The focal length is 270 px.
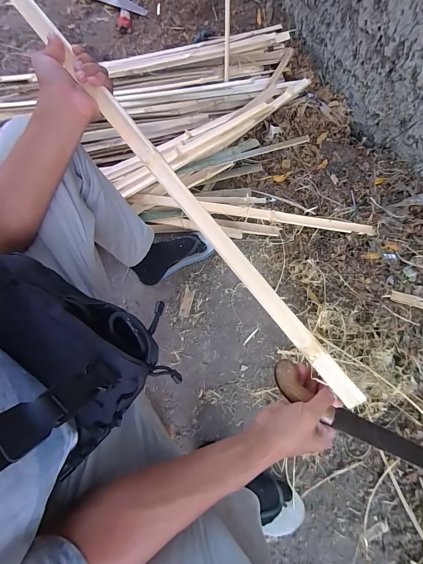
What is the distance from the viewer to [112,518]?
1.056ft

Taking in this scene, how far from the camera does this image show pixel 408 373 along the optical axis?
64.2 centimetres

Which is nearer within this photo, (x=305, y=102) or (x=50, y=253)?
(x=50, y=253)

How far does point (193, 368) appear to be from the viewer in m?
0.759

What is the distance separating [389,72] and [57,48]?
0.853 meters

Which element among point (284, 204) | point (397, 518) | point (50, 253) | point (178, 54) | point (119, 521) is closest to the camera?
point (119, 521)

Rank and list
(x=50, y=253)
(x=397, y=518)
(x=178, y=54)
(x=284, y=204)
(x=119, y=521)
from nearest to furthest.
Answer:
(x=119, y=521) < (x=50, y=253) < (x=397, y=518) < (x=284, y=204) < (x=178, y=54)

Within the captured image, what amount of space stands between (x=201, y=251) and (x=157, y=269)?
142mm

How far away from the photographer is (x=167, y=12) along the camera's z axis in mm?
1117

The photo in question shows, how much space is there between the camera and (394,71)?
2.196 ft

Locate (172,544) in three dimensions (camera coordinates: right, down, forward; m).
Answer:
(-0.040, 0.293, 0.341)

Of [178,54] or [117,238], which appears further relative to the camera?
[178,54]

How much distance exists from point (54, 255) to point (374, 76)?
101.0cm

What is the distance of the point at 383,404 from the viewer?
65.0 cm

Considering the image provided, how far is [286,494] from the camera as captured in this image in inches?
25.38

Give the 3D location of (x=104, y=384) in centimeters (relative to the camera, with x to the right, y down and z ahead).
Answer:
(-10.5, 10.0, 29.7)

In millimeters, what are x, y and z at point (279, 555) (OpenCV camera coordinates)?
(153, 587, 629)

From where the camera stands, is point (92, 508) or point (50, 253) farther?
point (50, 253)

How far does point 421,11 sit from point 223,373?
1048 millimetres

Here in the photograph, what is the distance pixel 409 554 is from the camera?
0.605 meters

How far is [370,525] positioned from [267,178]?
3.131 ft

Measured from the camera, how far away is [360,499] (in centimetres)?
64.5

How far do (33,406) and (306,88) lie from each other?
1.122 meters
